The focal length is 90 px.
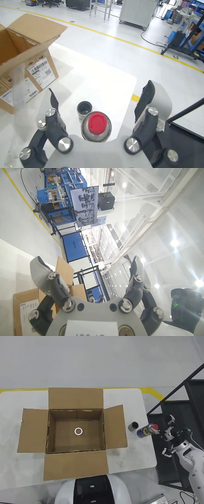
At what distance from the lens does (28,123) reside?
31.0 centimetres

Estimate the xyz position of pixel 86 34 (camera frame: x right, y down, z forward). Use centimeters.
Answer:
(-37.9, -120.5, 214.7)

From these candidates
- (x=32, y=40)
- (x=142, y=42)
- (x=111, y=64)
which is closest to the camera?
(x=32, y=40)

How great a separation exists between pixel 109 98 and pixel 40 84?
0.29 meters

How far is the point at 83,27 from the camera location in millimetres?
2378

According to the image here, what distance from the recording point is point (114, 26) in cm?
260.4

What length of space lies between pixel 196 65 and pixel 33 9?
17.619 feet

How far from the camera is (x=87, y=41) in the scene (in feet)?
6.31

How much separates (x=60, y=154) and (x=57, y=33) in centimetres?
39.9

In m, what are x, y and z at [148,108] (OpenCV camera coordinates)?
(0.040, 0.022, 0.078)

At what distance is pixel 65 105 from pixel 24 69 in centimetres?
18.7

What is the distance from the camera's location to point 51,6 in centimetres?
344.3

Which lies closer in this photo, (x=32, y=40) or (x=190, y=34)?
(x=32, y=40)

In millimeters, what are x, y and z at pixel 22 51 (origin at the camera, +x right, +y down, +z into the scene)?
(-407, -167, 438)

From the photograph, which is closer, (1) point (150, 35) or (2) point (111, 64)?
(2) point (111, 64)

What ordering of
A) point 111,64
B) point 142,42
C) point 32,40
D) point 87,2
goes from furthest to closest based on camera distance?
point 87,2 > point 142,42 > point 111,64 > point 32,40

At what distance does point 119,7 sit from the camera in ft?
14.11

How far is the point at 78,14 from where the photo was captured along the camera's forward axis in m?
3.05

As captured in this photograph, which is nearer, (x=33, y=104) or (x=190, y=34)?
(x=33, y=104)

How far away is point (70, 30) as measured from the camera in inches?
86.29

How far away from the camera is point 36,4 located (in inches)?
132.01

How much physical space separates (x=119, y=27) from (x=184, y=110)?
286.4cm

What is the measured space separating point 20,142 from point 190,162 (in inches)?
31.59
